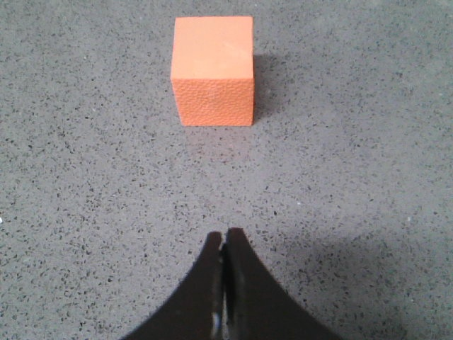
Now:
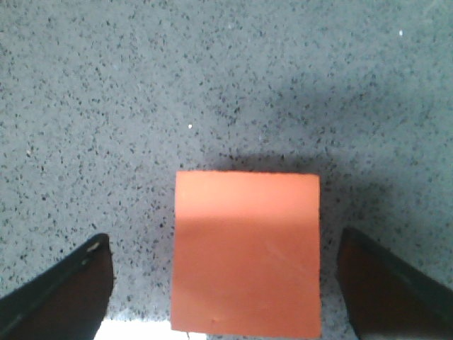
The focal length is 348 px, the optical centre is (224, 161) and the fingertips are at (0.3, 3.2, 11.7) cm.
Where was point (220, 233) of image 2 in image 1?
[198, 39]
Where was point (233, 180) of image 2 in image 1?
[205, 19]
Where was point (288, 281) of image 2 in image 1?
[235, 56]
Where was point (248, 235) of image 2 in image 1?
[213, 39]
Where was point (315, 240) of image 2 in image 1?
[249, 40]
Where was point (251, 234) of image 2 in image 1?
[215, 39]
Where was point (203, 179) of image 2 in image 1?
[190, 20]
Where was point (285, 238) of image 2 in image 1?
[233, 40]
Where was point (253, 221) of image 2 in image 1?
[216, 34]
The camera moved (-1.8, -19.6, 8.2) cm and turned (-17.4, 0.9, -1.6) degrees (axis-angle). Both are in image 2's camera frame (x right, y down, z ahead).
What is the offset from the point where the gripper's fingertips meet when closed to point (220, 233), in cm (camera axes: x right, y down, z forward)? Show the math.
Same point in image 1: (198, 39)
Lens distortion: small
With the camera's turn undone = (198, 39) rotated by (17.4, -0.9, 1.6) degrees = (193, -100)
Shift in y = -100 − 233 = -333 px
Pixels from centre = -100 − 161 = -261 px
Depth = (focal length × move down − pixels from centre × move ahead) / shift = (348 × (-19.6) − (-261) × 8.2) / (-333) = (-6820.8 − (-2140.2)) / (-333) = -4680.6 / (-333) = 14.1 cm
Right of the camera = (x − centre x) × depth / focal length = (220 − 224) × 14.1 / 348 = -0.2 cm
Down from the camera = (y − centre y) × depth / focal length = (233 − 161) × 14.1 / 348 = 2.9 cm
Offset = (right, down, depth) − fingertips = (-0.2, 2.9, 14.1) − (0.3, 3.2, 11.7) = (-0.5, -0.3, 2.4) cm
Between the fingers? no
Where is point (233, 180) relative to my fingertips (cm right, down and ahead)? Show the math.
Same point in image 1: (205, 19)
Lens distortion: small
With the camera's turn undone = (205, 19) rotated by (17.4, -0.9, 1.6) degrees = (202, -128)
Shift in y = -128 − 180 = -308 px
Pixels from centre = -128 − 161 = -289 px
Depth = (focal length × move down − pixels from centre × move ahead) / shift = (348 × (-19.6) − (-289) × 8.2) / (-308) = (-6820.8 − (-2369.8)) / (-308) = -4451 / (-308) = 14.5 cm
Right of the camera = (x − centre x) × depth / focal length = (233 − 224) × 14.5 / 348 = 0.4 cm
Down from the camera = (y − centre y) × depth / focal length = (180 − 161) × 14.5 / 348 = 0.8 cm
Offset = (right, down, depth) − fingertips = (0.4, 0.8, 14.5) − (0.3, 3.2, 11.7) = (0.1, -2.4, 2.8) cm
Between the fingers? no
